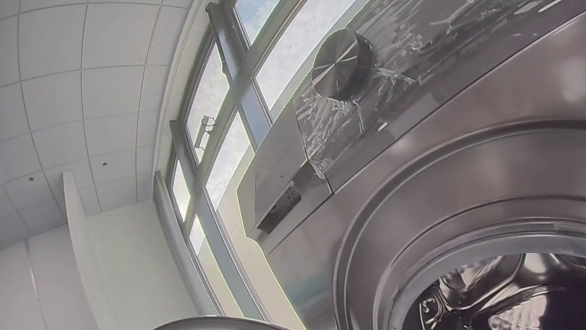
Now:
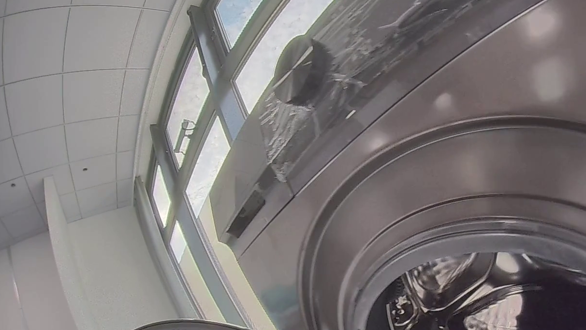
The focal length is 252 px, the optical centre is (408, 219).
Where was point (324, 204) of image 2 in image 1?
[365, 202]
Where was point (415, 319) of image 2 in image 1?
[439, 317]
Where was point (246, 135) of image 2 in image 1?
[280, 131]
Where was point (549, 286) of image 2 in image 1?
[573, 287]
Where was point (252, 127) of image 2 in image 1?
[285, 122]
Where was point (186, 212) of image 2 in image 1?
[205, 207]
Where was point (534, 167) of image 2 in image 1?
[585, 170]
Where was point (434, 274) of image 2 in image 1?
[459, 273]
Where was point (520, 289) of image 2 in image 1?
[544, 290]
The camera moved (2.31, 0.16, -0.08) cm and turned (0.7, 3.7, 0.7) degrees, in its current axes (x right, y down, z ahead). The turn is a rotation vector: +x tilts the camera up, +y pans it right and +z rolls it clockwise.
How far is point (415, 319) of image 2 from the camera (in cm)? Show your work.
Match in image 1: (439, 317)
Lens distortion: small
Without the rotation = (439, 317) rotated by (-0.7, -3.7, -0.7) degrees = (424, 320)
Disparity in x = 424 - 415 = 9 px, too small to triangulate
Depth by eye ~ 58.2 cm
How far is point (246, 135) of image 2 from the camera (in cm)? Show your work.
Match in image 1: (280, 131)
Lens distortion: too large to triangulate
Depth by eye ~ 24.9 cm
